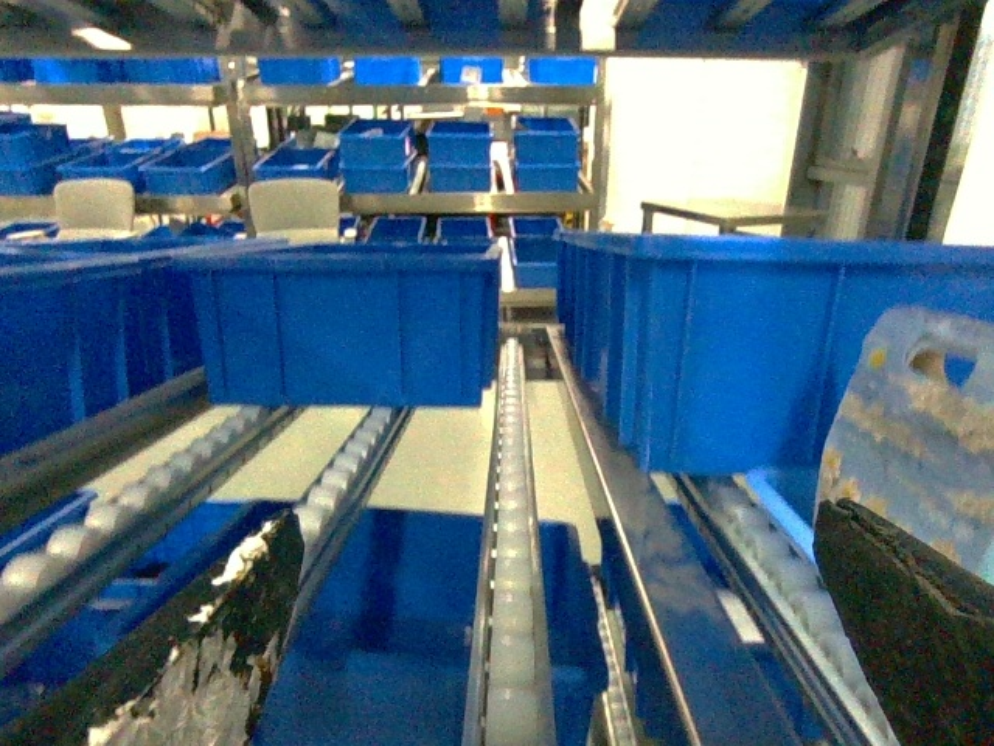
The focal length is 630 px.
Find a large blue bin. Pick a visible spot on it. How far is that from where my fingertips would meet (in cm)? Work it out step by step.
Where the fingertips would meet: pixel (567, 524), depth ~ 10.0 cm
Large blue bin: pixel (716, 345), depth ~ 43.1 cm
Forward = object depth - fingertip depth = 43.1 - 10.0 = 33.1 cm
Right of the fingertips ~ 13.2 cm
Down from the fingertips ~ -4.8 cm
Straight-line distance = sqrt(forward**2 + right**2 + down**2) = sqrt(33.1**2 + 13.2**2 + (-4.8)**2) = 36.0 cm
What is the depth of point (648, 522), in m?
0.383
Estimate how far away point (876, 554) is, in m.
0.088
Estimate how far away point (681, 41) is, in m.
0.925
